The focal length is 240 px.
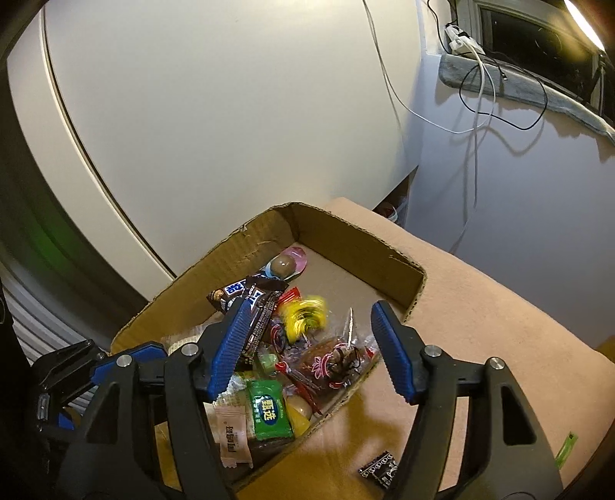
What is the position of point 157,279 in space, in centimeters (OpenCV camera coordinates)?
(-15.5, 3.8, 20.5)

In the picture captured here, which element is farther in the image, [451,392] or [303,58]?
[303,58]

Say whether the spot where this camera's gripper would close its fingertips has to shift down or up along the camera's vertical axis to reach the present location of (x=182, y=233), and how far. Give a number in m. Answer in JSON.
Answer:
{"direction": "up", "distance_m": 0.045}

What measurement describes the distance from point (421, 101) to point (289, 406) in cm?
61.8

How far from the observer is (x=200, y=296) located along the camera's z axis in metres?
0.21

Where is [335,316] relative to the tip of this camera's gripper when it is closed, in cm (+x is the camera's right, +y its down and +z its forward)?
(2.4, 3.2, 8.1)

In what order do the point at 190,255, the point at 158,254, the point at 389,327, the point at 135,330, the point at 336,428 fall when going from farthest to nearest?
the point at 190,255 → the point at 158,254 → the point at 135,330 → the point at 336,428 → the point at 389,327

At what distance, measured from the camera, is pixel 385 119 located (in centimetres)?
38.5

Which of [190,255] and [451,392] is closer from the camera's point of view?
[451,392]

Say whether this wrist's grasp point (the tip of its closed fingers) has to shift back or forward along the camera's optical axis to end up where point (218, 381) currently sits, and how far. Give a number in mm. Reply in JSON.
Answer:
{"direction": "back", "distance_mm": 63}

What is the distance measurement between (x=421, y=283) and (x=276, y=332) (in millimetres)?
114

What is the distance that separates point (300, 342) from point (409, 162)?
53.8 cm

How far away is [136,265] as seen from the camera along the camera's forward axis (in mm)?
181

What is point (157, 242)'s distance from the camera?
7.75 inches

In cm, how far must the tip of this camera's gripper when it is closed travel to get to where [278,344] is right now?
5.9

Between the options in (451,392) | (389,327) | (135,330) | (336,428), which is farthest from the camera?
(135,330)

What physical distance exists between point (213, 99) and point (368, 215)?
0.758ft

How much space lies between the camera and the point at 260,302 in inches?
6.83

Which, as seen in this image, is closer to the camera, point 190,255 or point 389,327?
point 389,327

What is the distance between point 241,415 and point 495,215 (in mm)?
676

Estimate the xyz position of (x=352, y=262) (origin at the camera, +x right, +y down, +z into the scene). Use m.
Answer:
(0.042, 0.019, 0.227)

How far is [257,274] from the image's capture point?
25.1 cm

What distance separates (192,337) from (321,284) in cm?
13.5

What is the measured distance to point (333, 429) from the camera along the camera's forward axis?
0.467 feet

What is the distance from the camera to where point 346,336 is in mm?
194

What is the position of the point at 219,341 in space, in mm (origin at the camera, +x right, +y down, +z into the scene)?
(-34, 38, 80)

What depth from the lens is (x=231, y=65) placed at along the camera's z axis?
168 mm
